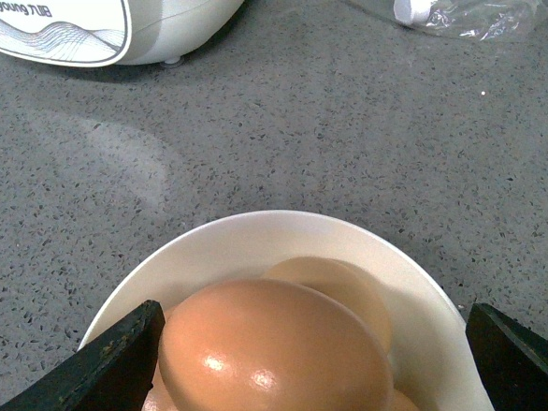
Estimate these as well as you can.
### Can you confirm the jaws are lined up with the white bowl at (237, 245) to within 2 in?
Yep.

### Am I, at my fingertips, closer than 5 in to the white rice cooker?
Nope.

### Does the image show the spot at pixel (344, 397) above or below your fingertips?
Below.

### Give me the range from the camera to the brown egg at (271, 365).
3 in.

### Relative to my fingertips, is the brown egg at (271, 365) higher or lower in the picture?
Lower.

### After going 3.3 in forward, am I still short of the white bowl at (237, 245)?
Nope.

